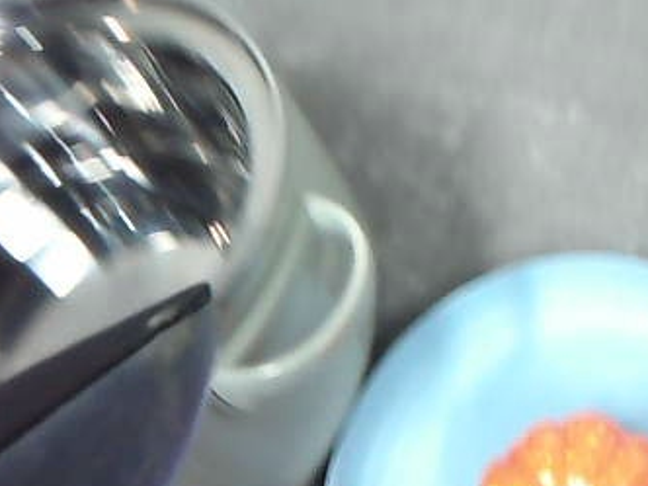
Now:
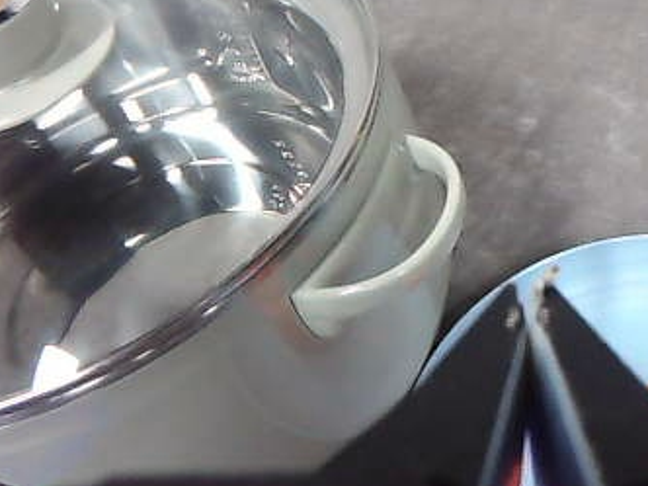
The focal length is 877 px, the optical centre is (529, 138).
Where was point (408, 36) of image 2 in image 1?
[330, 47]
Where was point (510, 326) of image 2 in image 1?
on the gripper
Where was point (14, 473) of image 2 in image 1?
out of view
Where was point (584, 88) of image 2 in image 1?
[505, 98]
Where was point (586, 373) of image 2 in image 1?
on the gripper
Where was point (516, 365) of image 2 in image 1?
on the gripper
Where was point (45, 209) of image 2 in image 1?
out of view
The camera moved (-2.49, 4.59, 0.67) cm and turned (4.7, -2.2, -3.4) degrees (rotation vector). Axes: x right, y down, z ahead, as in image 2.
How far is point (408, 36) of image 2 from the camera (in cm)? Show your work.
In image 1: (330, 47)
Lens distortion: small
Corrected for the turn = (330, 47) rotated by (-4.7, 2.2, 3.4) degrees = (370, 109)
Disparity in y = 109 - 36 = 73 px
Pixels from centre = 109 - 138 = -29 px
Depth = (focal length · move down - pixels from centre · move ahead) / disparity = (877 · 4.59 - (-29) · 0.67) / 73 = (4025.43 - (-19.43)) / 73 = 4044.86 / 73 = 55.4 cm
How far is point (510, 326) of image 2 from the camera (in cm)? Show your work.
In image 1: it moves with the camera, so can't triangulate
Estimated depth ≈ 11.2 cm
